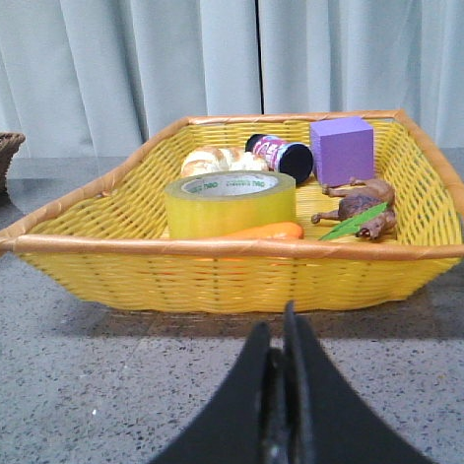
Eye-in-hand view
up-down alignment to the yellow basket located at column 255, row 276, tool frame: down by 6 cm
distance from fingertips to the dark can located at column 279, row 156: 42 cm
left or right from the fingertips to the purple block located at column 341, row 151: right
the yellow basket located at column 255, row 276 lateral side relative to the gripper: left
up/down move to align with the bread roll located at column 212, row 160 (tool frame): down by 4 cm
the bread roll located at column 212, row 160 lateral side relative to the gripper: left
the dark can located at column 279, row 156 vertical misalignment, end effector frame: down by 4 cm
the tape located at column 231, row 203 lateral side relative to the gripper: left
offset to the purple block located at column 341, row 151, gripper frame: right by 7 cm / down by 4 cm / forward by 42 cm
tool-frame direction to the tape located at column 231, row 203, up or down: down
